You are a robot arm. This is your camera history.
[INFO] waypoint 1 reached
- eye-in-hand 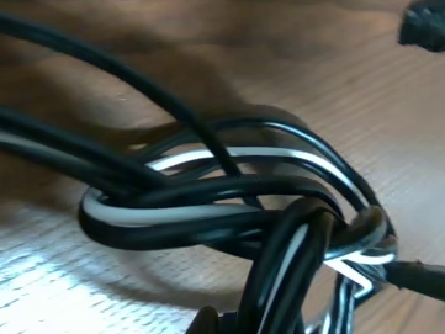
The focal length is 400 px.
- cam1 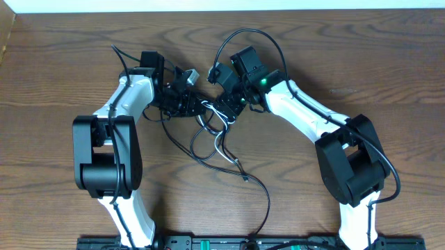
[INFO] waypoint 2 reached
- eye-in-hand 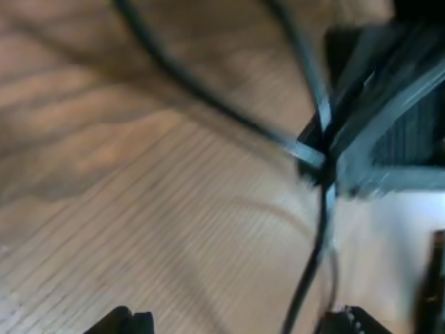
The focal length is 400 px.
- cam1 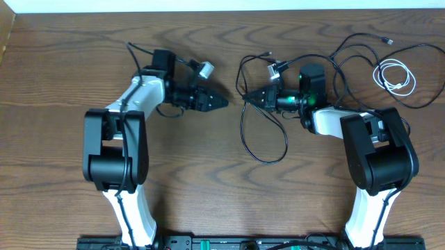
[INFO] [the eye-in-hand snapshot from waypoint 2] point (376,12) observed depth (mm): 536
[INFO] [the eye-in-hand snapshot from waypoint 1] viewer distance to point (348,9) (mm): 180
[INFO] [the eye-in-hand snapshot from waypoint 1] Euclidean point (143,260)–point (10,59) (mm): 71
